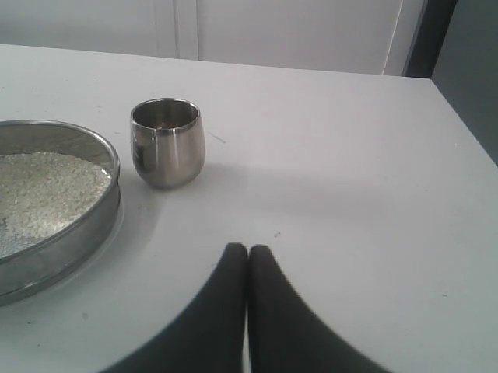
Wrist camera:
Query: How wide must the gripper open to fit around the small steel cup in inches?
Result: 3.0
